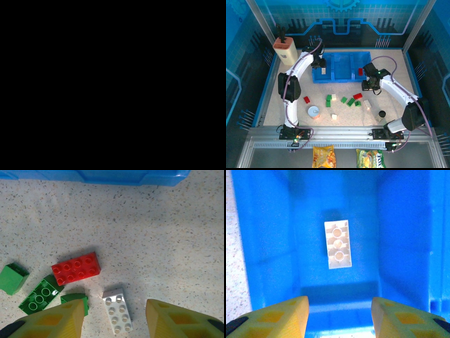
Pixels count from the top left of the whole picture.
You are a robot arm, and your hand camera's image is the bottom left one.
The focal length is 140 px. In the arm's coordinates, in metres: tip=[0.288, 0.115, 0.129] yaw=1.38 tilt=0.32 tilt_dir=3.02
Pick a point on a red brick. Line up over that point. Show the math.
Red brick: pixel (75, 268)
Going straight down, the gripper lands at: (115, 267)
Offset right in the picture ~ -0.057 m
Offset up in the picture ~ 0.003 m
Picture right, in the arm's axes = (cos(yaw), sin(yaw)) = (cos(1.38), sin(1.38)) = (0.190, 0.982)
Picture up, in the arm's axes = (-sin(yaw), cos(yaw)) = (-0.982, 0.190)
Move = offset right * picture right + offset up * picture up = -0.057 * (0.190, 0.982) + 0.003 * (-0.982, 0.190) = (-0.014, -0.055) m
Target = tip + move = (0.288, 0.115) + (-0.014, -0.055) = (0.274, 0.060) m
Distance to move = sqrt((-0.014)**2 + (-0.055)**2) = 0.057 m
Already lined up (within 0.02 m)? 0.057 >= 0.02, so no
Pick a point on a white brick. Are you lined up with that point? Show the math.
White brick: pixel (117, 310)
Going straight down, the gripper lands at: (115, 267)
Offset right in the picture ~ 0.003 m
Offset up in the picture ~ -0.061 m
Picture right, in the arm's axes = (cos(yaw), sin(yaw)) = (cos(1.38), sin(1.38)) = (0.190, 0.982)
Picture up, in the arm's axes = (-sin(yaw), cos(yaw)) = (-0.982, 0.190)
Move = offset right * picture right + offset up * picture up = 0.003 * (0.190, 0.982) + (-0.061) * (-0.982, 0.190) = (0.060, -0.009) m
Target = tip + move = (0.288, 0.115) + (0.060, -0.009) = (0.348, 0.106) m
Distance to move = sqrt(0.060**2 + (-0.009)**2) = 0.061 m
Lined up (within 0.02 m)? 0.061 >= 0.02, so no
